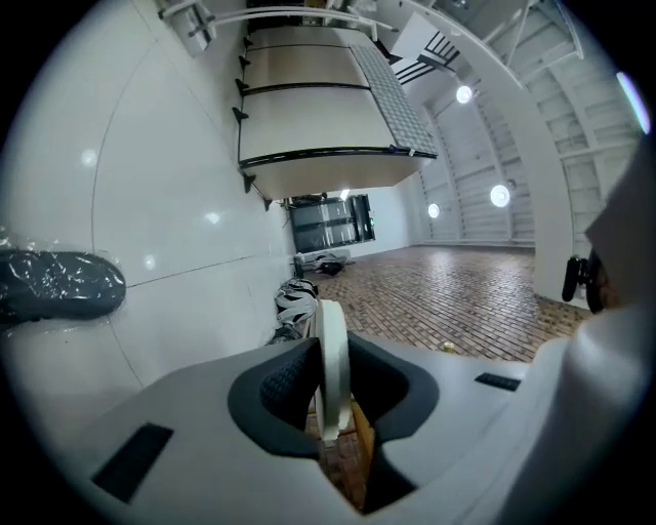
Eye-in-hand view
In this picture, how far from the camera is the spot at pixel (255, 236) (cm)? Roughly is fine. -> about 121 centimeters
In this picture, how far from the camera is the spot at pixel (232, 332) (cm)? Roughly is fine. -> about 58 centimeters
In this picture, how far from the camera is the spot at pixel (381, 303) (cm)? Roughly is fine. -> about 170 centimeters
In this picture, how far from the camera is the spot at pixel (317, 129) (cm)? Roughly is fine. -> about 98 centimeters
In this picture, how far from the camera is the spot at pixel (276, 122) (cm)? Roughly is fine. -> about 94 centimeters
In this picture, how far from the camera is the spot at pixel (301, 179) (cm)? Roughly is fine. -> about 138 centimeters
